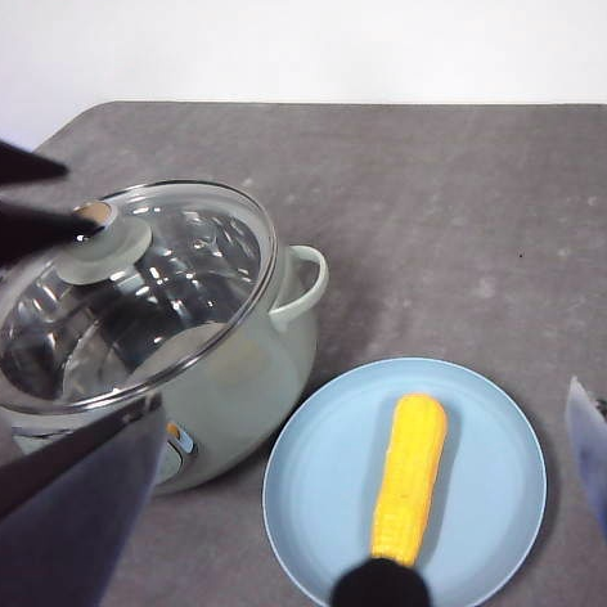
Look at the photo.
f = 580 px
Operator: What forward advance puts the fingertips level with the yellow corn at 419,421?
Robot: That'd be 24.2 centimetres.
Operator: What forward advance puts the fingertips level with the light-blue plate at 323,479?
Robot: That'd be 24.4 centimetres.
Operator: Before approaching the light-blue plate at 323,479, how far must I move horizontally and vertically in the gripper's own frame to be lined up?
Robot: The alignment correction needed for the light-blue plate at 323,479 in the gripper's own frame is 3.6 centimetres left and 21.5 centimetres down.
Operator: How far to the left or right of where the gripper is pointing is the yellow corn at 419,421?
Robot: 3.5 centimetres right or so.
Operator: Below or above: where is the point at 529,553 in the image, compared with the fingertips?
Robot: In the image, the point at 529,553 is below the fingertips.
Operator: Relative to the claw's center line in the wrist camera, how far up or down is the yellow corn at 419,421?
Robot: You need 16.3 centimetres down.
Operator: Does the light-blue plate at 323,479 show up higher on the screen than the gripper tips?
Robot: No.
